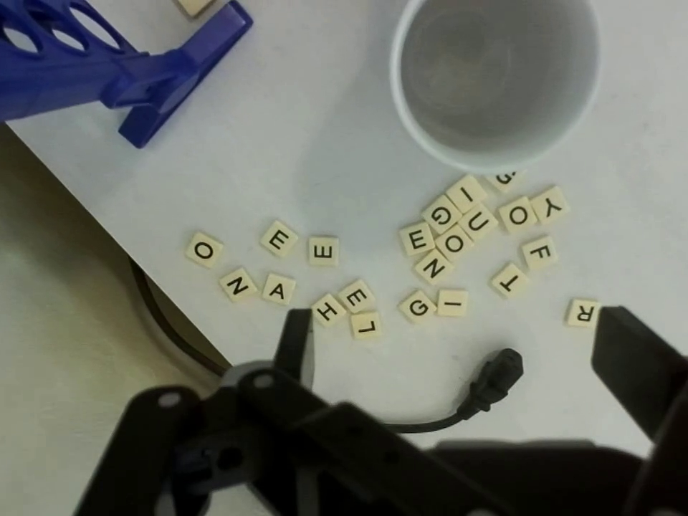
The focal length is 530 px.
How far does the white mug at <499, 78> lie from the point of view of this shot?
approx. 28.2 centimeters
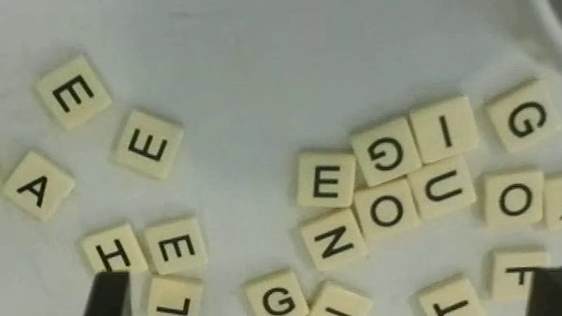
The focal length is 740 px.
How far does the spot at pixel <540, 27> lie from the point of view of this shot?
approx. 13.4 centimeters
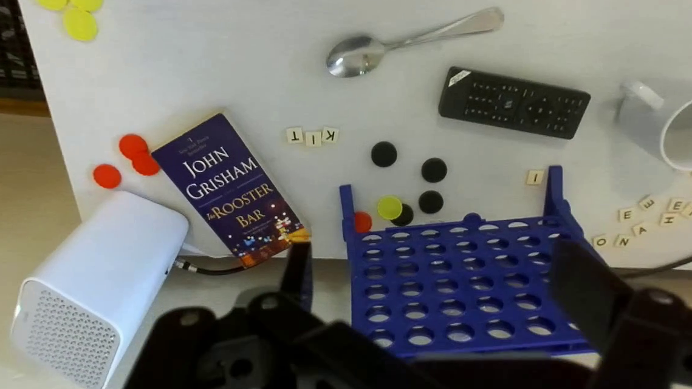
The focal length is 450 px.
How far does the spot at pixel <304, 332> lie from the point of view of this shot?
approx. 9.7 centimeters
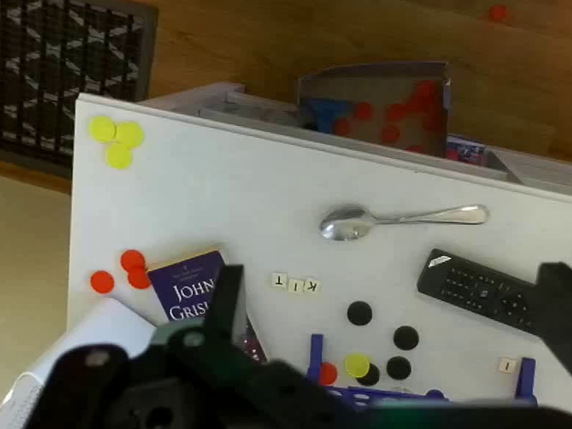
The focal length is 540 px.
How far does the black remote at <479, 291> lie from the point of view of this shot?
approx. 62.1 centimeters
